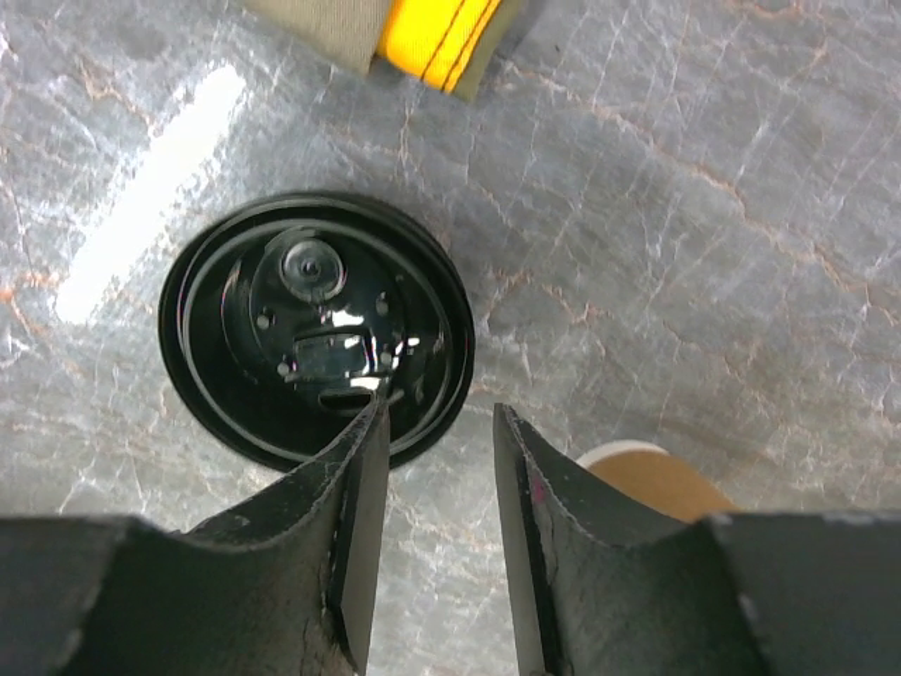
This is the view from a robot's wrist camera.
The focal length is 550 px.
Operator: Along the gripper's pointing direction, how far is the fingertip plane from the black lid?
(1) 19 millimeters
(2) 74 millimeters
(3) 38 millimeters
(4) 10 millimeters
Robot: (3)
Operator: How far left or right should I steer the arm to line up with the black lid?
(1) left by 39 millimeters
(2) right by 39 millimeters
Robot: (1)
